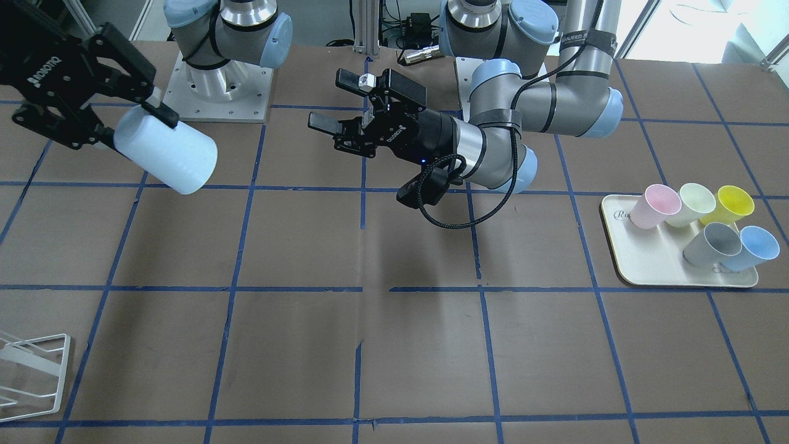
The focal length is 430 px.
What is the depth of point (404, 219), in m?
0.94
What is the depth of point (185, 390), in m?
0.74
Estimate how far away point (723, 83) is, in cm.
120.9
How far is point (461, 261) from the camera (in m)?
0.89
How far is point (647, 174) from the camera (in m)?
1.03
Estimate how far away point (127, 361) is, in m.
0.77
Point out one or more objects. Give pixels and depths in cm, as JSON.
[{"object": "cream plastic tray", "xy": [653, 256], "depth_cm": 91.3}, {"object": "yellow plastic cup", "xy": [732, 203], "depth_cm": 93.2}, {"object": "grey plastic cup", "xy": [711, 246], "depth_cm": 86.2}, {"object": "pink plastic cup", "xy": [658, 203], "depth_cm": 93.3}, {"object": "silver aluminium frame post", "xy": [367, 21], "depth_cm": 111.1}, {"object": "cream white plastic cup", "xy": [696, 201], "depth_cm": 92.9}]
